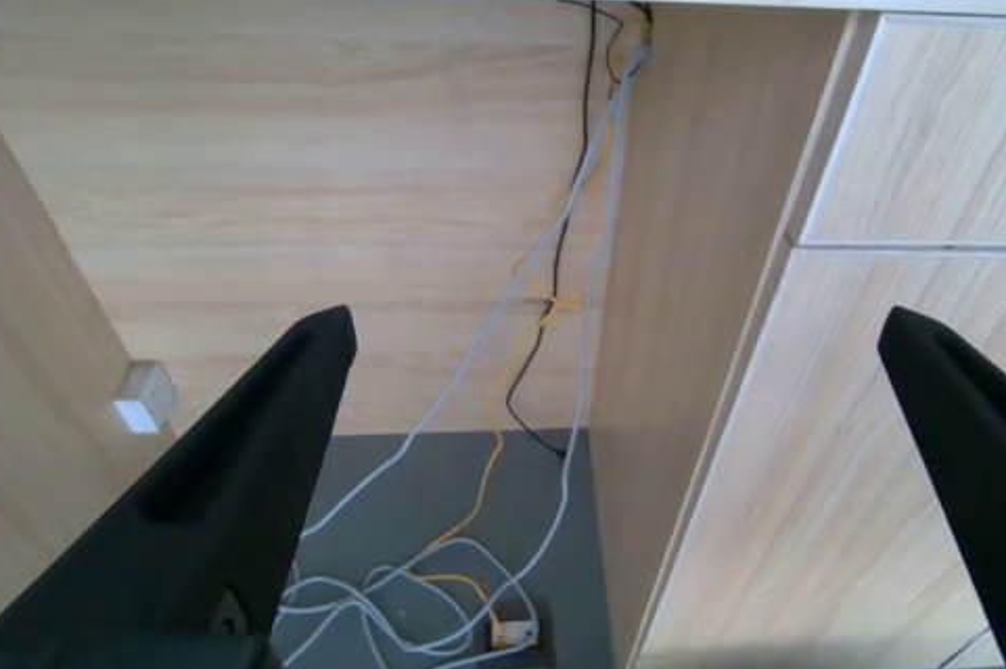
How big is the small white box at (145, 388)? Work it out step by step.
Physical size ≈ 10.4 cm
Edges: (145, 362), (145, 431)
Size in the image = 431 − 362 = 69 px
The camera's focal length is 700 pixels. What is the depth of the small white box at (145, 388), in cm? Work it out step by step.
Distance = focal length × physical size / size in the image = 700 × 10.4 / 69 = 105.5 cm
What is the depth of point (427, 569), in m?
1.107
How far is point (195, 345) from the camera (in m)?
1.074
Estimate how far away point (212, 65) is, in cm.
78.4
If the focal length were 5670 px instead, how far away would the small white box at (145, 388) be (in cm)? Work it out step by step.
Distance = focal length × physical size / size in the image = 5670 × 10.4 / 69 = 854.6 cm
